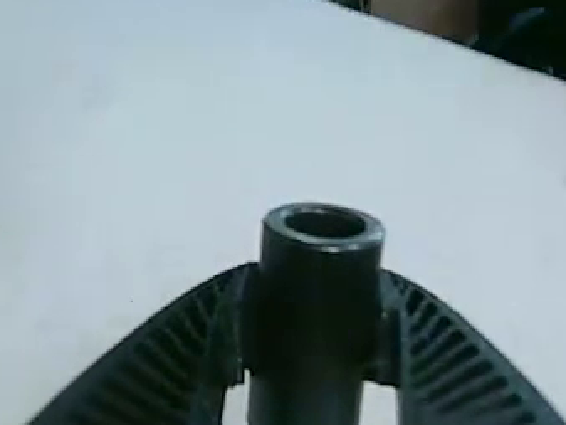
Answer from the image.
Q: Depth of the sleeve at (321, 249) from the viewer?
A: 117 mm
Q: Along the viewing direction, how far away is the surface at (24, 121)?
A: 412 mm
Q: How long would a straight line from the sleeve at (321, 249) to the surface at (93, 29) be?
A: 436 mm
